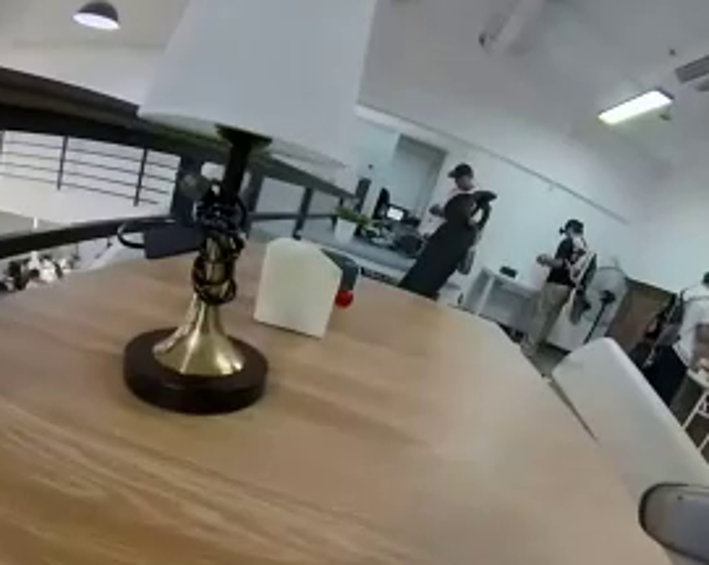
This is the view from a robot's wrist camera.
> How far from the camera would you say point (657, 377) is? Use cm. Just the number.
262.7
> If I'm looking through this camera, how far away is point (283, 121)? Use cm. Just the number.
27.0
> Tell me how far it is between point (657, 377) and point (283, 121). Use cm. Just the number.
353.3
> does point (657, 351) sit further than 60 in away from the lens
Yes.
